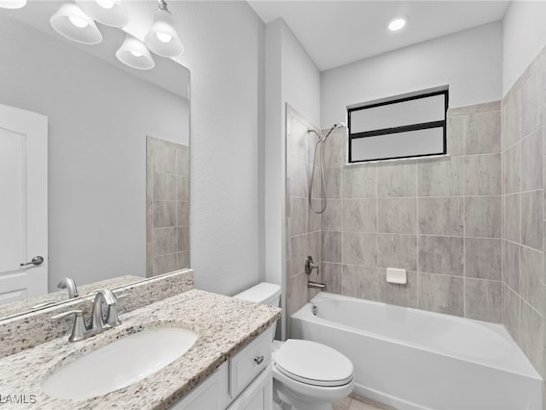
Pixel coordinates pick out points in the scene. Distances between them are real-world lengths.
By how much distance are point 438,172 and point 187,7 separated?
225 cm

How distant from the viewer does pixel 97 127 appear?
998mm

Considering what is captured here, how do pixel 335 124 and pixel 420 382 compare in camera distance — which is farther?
pixel 335 124

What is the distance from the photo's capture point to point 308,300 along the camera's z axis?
245 centimetres

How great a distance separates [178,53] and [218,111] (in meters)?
0.42

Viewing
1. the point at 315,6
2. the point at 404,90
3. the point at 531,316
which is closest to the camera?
the point at 531,316

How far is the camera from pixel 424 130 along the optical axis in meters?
2.38

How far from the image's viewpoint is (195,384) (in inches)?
26.2

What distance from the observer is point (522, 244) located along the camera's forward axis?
1.58 m

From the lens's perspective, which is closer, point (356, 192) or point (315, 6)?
point (315, 6)

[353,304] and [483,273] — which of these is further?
[353,304]

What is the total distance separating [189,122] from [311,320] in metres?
1.75

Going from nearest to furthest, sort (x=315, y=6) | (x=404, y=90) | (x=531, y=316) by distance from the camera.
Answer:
(x=531, y=316), (x=315, y=6), (x=404, y=90)

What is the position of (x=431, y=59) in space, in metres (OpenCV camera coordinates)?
(1.43, -1.31, 2.22)

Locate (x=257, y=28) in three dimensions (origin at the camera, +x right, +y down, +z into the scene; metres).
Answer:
(-0.12, -1.39, 1.97)

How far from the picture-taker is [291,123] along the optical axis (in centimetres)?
213

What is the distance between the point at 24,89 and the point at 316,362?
1888 millimetres

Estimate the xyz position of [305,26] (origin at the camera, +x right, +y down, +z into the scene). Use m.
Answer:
(0.27, -1.48, 2.07)

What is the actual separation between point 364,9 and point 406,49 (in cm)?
72

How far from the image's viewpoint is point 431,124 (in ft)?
7.66

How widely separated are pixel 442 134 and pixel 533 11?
0.99 meters

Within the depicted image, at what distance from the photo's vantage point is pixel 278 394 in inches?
63.0

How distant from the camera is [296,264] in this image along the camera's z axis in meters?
2.19
